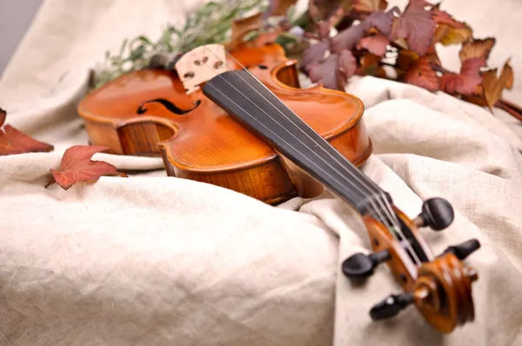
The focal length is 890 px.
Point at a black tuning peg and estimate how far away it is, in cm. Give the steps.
Pixel: (364, 264)
Edge pixels: (343, 272), (389, 254)
Span in pixels = √((389 − 343)² + (272 − 254)²) = 49 px
True span ≈ 3.1 cm
Distance = focal length × true span / span in pixels = 890 × 3.1 / 49 = 56.3 cm
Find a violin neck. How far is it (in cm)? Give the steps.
Pixel: (291, 136)
Edge pixels: (215, 76), (389, 200)
Span in pixels = √((389 − 215)² + (200 − 76)²) = 214 px
True span ≈ 15.4 cm
Distance = focal length × true span / span in pixels = 890 × 15.4 / 214 = 64.0 cm
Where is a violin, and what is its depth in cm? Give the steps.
Pixel: (280, 158)
Edge pixels: (134, 71), (475, 280)
Span in pixels = √((475 − 134)² + (280 − 71)²) = 400 px
True span ≈ 29.9 cm
Distance = focal length × true span / span in pixels = 890 × 29.9 / 400 = 66.5 cm
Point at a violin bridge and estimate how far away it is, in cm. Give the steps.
Pixel: (201, 65)
Edge pixels: (181, 79), (224, 49)
Span in pixels = √((224 − 181)² + (79 − 49)²) = 52 px
True span ≈ 4.7 cm
Distance = focal length × true span / span in pixels = 890 × 4.7 / 52 = 80.4 cm
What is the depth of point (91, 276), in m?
0.612
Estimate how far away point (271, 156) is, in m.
0.637
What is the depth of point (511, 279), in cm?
58.5
